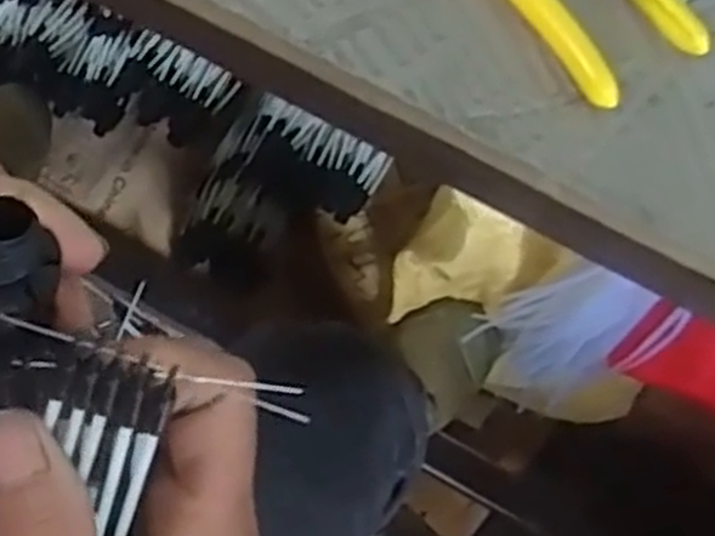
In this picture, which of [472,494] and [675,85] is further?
[472,494]

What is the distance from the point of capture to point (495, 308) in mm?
872

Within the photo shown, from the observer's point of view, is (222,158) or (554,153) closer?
(554,153)

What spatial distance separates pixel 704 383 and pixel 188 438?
61.8cm

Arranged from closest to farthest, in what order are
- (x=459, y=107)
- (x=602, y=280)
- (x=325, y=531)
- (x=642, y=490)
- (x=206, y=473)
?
(x=206, y=473) < (x=459, y=107) < (x=325, y=531) < (x=602, y=280) < (x=642, y=490)

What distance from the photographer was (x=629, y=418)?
1.085 metres

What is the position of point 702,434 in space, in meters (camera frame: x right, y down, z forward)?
(0.347, 0.169, 1.061)

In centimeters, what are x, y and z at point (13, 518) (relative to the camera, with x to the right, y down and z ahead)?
(-7.0, 5.1, 19.3)

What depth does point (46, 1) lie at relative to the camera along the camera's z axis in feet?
3.007

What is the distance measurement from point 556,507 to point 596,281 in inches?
17.15

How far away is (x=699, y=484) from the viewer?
1.060 metres

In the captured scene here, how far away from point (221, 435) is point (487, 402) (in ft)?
2.775

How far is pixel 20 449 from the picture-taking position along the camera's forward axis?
19.2 centimetres

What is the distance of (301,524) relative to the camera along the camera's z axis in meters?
0.463

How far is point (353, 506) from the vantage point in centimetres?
47.6

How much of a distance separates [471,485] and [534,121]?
72.0 cm

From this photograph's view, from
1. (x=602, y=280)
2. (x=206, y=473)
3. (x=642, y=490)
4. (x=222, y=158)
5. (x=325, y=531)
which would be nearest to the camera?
(x=206, y=473)

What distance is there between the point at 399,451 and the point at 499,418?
57.7 cm

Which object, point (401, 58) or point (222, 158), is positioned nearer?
point (401, 58)

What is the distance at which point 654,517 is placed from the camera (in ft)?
3.515

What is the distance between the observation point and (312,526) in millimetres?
465

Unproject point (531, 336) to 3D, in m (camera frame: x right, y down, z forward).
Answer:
(0.138, 0.055, 0.819)

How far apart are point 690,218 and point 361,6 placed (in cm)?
11.9
